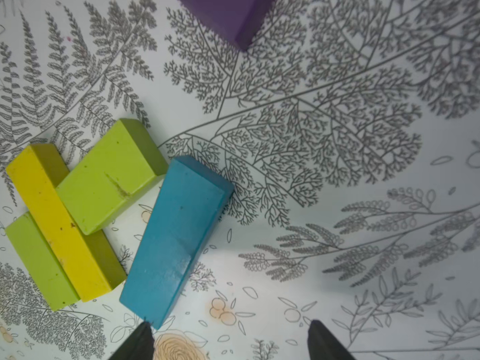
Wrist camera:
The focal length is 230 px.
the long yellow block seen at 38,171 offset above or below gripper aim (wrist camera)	Up 5 centimetres
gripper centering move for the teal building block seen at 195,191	Left 2 centimetres, up 5 centimetres
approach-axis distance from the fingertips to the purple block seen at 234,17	4 centimetres
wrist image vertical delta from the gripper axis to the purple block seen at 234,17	Up 11 centimetres
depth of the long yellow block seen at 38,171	13 centimetres
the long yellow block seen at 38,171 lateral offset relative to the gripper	Left 11 centimetres
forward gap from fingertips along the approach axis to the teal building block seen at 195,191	3 centimetres
